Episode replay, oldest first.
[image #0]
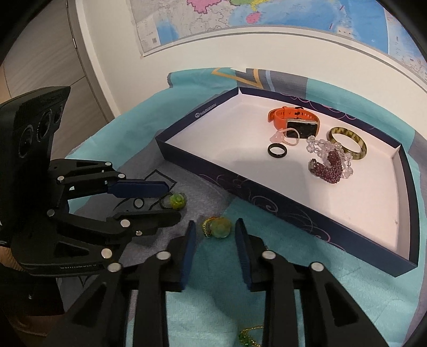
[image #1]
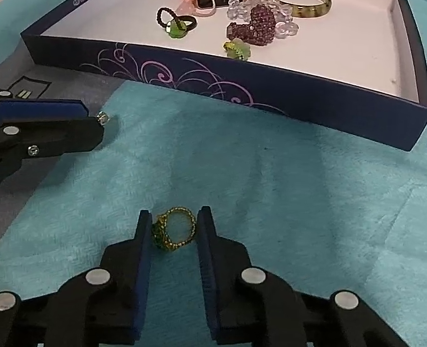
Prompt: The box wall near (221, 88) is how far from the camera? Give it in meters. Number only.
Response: 0.166

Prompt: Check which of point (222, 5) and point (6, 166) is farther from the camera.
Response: point (222, 5)

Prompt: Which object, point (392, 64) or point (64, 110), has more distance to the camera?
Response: point (392, 64)

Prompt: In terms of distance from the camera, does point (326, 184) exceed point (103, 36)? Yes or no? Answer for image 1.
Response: no

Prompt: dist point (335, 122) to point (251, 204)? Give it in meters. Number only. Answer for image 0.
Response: 0.183

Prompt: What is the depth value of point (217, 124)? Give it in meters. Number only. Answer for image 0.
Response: 0.228

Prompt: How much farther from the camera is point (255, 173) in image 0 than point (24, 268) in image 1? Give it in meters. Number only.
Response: 0.036

